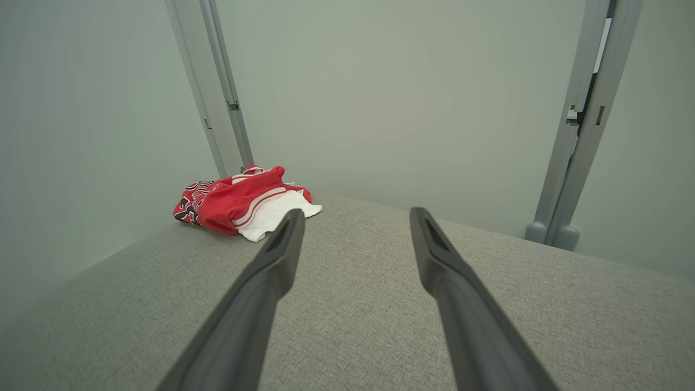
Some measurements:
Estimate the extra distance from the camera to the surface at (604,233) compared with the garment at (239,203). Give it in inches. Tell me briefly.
I'd say 5.5 in.
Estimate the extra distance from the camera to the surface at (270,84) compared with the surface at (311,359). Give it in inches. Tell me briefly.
I'd say 21.9 in.
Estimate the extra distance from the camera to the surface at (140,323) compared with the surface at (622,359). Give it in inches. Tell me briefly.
I'd say 2.9 in.
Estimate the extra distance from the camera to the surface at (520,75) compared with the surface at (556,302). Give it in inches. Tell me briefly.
I'd say 8.9 in.
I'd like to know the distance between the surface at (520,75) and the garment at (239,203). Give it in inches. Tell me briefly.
~20.9 in
